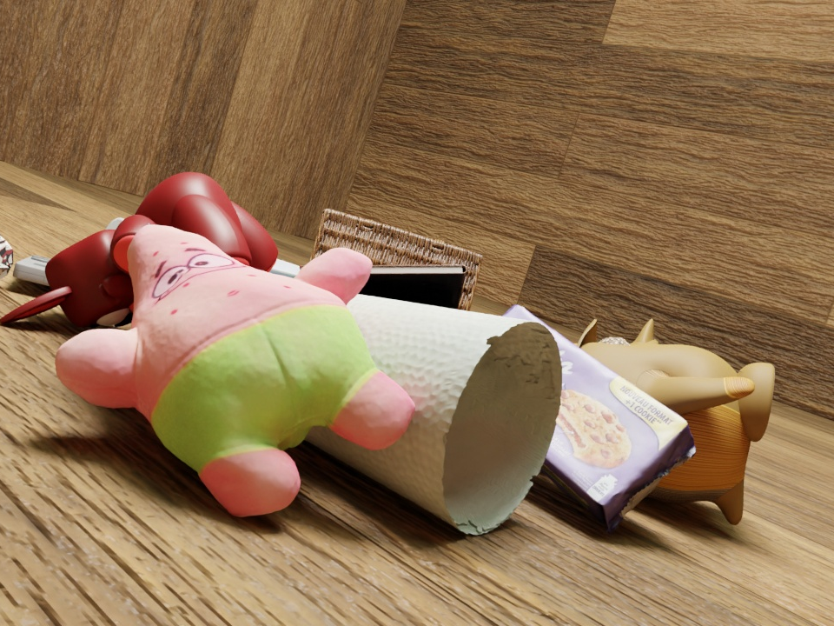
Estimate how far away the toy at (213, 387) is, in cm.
46.8
